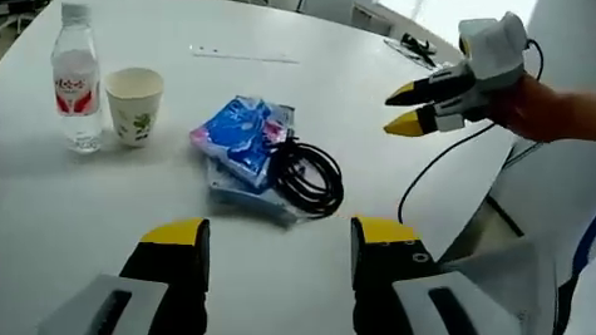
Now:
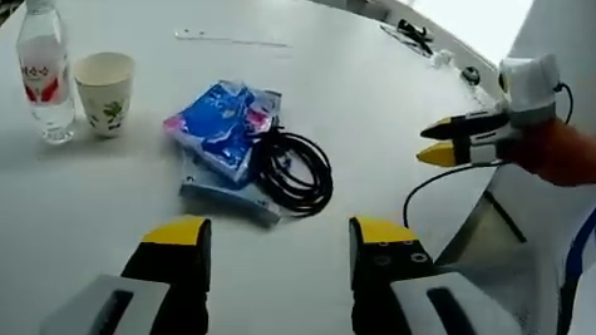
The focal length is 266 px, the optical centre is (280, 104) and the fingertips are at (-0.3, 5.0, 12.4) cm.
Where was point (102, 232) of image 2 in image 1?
[123, 234]
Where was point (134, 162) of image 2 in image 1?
[161, 169]
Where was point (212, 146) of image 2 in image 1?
[236, 154]
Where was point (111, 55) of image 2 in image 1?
[139, 71]
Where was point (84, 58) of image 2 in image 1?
[115, 72]
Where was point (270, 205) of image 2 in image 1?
[288, 207]
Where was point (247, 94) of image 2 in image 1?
[264, 108]
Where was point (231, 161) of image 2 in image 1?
[252, 168]
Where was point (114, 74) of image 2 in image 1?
[146, 88]
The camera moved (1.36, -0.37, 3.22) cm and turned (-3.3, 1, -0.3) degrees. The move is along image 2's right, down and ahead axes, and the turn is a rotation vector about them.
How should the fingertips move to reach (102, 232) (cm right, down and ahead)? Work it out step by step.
Same point in image 1: (123, 234)
Lens distortion: too large to triangulate
Depth ~ 17.9 cm
Right of the camera ~ -16.1 cm
Down from the camera ~ 11.6 cm
Offset = (right, down, depth) - fingertips = (-16.1, 11.6, 17.9) - (-0.3, 5.0, 12.4) = (-15.8, 6.6, 5.5) cm
Between the fingers? no
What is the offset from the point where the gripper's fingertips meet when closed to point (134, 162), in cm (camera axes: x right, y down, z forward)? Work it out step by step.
Same point in image 1: (161, 169)
Lens distortion: too large to triangulate
Depth ~ 25.5 cm
Right of the camera ~ -16.0 cm
Down from the camera ~ 6.4 cm
Offset = (right, down, depth) - fingertips = (-16.0, 6.4, 25.5) - (-0.3, 5.0, 12.4) = (-15.7, 1.4, 13.1) cm
Between the fingers? no
